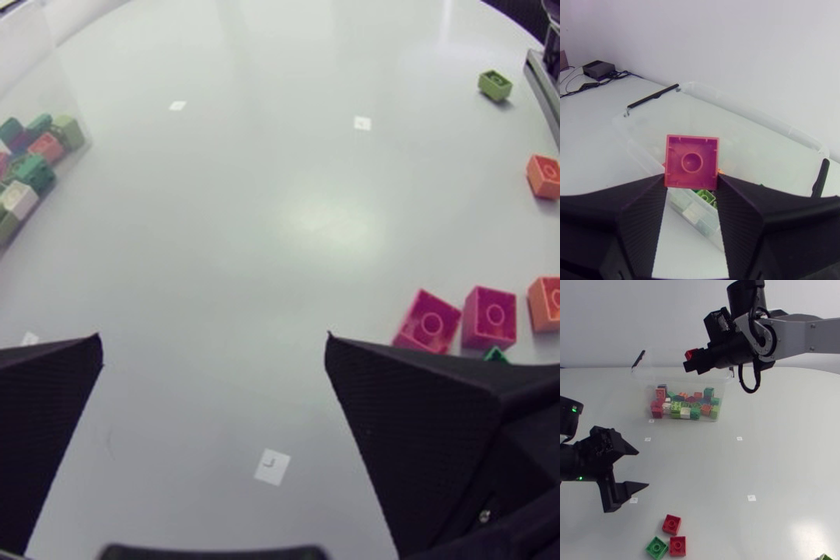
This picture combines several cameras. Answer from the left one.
(1) The point at column 316, row 58 and the point at column 390, row 73: distance? Use millimeters. Digits only.
Solution: 92
(2) The point at column 280, row 272 and the point at column 41, row 36: distance? Use millimeters. Digits only.
Solution: 288
(3) The point at column 284, row 383 and the point at column 374, row 299: distance? Use millimeters. Digits only.
Solution: 76
(4) Estimate the distance from the camera to the point at column 316, row 58. Use millimeters. Digits only.
Solution: 361
(5) Estimate how far from the lens the point at column 390, row 73 is. Use millimeters. Digits only.
Solution: 336
(6) Depth estimate for the point at column 284, row 383, please. Use millimeters. Digits only.
Solution: 200
(7) Where along the depth axis is the point at column 374, row 299, counting from the camera? Use millimeters. Digits only.
Solution: 220
